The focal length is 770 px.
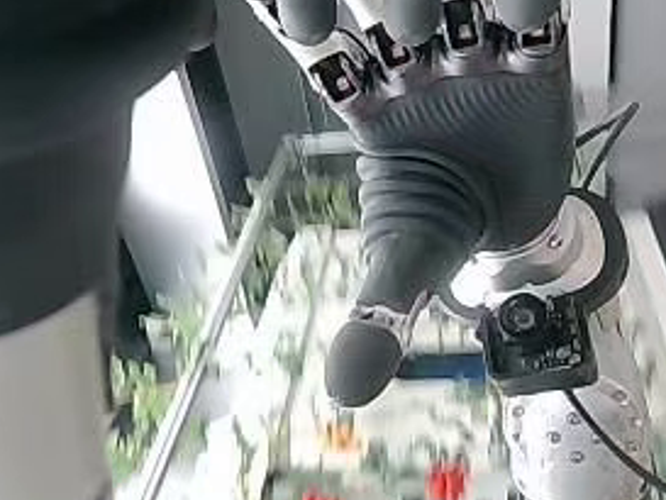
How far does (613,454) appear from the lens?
0.464 m

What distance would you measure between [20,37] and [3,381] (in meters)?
0.039

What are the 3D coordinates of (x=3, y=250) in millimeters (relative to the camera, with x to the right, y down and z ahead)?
(-30, 0, 70)

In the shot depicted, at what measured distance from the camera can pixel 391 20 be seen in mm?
206

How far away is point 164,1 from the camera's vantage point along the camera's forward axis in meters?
0.068

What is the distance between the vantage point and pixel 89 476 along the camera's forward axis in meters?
0.109

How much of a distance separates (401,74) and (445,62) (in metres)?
0.016

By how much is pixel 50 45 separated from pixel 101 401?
0.062 m

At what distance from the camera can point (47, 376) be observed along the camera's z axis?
0.087 m

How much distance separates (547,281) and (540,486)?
0.466ft

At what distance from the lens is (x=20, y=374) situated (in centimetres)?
8.3

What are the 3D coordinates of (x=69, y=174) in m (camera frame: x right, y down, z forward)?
(-0.025, -0.007, 0.071)

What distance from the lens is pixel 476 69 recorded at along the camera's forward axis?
0.864 feet

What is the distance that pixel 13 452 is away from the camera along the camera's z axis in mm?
90

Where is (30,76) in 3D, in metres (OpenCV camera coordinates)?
(-0.024, -0.014, 0.061)

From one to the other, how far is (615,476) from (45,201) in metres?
0.462

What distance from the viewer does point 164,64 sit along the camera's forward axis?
0.071 metres
